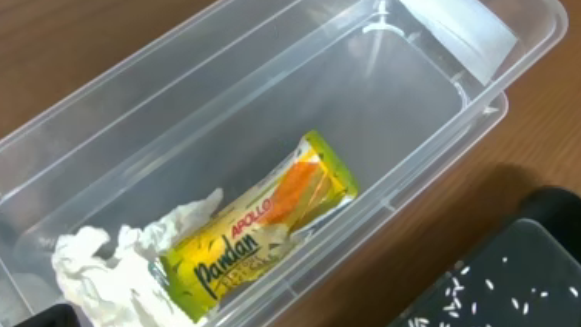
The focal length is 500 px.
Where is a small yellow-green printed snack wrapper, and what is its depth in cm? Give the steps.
Location: (239, 246)
Endpoints: (172, 299), (337, 160)
Size in pixels = √((337 - 172)² + (299 - 160)²) = 216 px
Physical size ≈ 13.1 cm
Depth = focal length · physical size / size in pixels = 500 · 13.1 / 216 = 30.3 cm
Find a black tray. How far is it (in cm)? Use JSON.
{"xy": [558, 253], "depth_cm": 32.5}
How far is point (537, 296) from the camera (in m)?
0.314
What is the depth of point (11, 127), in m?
0.345
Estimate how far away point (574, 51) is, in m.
0.394
